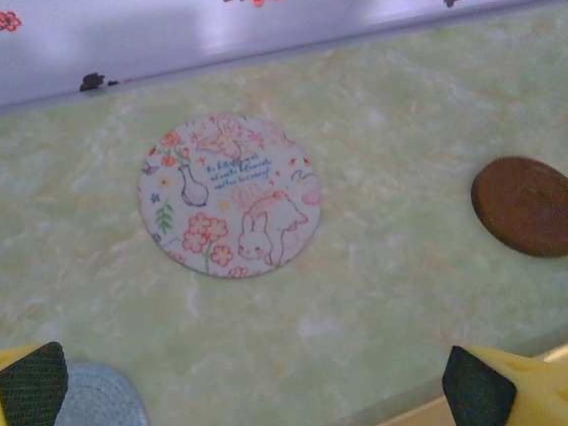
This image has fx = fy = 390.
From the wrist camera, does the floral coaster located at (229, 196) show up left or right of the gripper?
Left
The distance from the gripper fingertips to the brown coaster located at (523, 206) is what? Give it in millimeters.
Approx. 390 mm
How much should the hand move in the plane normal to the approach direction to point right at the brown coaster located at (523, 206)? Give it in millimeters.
Right 261 mm, down 102 mm
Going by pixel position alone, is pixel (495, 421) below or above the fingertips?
Below
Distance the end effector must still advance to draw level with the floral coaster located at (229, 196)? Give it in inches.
Approx. 10.6 in
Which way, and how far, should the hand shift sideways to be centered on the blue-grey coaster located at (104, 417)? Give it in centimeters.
Left 10.7 cm
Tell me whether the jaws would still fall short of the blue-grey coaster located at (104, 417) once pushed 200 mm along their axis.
No
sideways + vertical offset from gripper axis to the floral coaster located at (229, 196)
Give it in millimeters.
Left 25 mm, down 93 mm
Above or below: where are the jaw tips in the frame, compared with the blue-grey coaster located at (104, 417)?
Above
